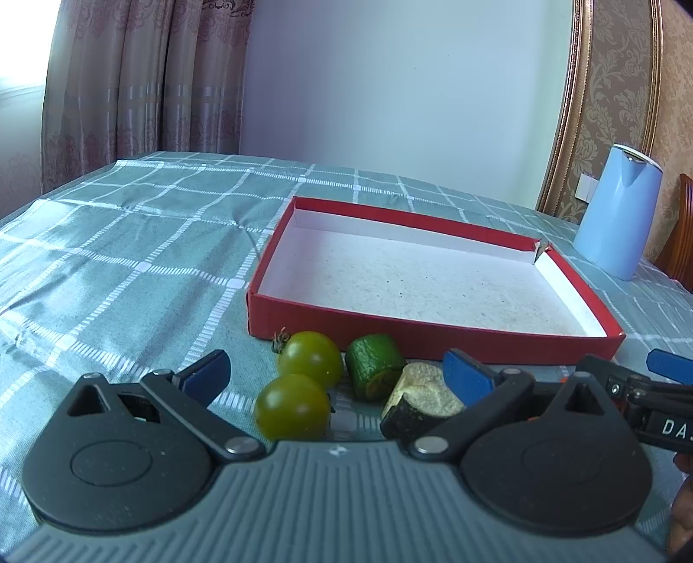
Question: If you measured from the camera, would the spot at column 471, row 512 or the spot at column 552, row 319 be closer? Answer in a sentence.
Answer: Between the spot at column 552, row 319 and the spot at column 471, row 512, the nearer to the camera turns out to be the spot at column 471, row 512.

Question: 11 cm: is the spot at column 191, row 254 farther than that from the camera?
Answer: Yes.

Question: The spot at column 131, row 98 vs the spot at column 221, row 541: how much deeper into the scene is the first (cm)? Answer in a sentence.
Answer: How much farther the spot at column 131, row 98 is than the spot at column 221, row 541 from the camera: 63.5 cm.

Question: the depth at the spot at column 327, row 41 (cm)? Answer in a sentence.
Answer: In camera coordinates, the spot at column 327, row 41 has a depth of 99.4 cm.

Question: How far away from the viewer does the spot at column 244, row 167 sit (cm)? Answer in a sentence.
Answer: The depth of the spot at column 244, row 167 is 55.1 cm.

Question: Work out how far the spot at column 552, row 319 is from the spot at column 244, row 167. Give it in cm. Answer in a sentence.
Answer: A string stretched from the spot at column 552, row 319 to the spot at column 244, row 167 would measure 53.5 cm.

